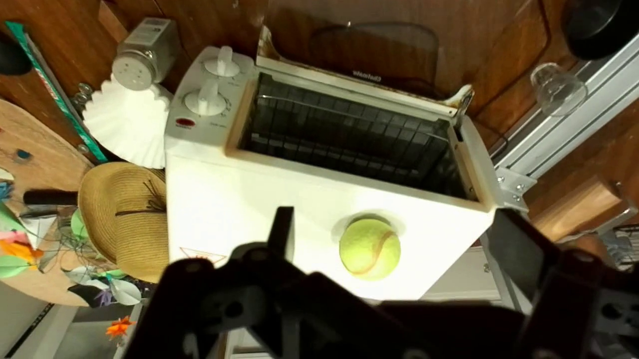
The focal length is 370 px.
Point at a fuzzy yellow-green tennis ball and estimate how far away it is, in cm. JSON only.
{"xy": [369, 242], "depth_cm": 35.6}
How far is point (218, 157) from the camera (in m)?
0.34
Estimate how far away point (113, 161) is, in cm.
57.8
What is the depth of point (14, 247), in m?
0.68
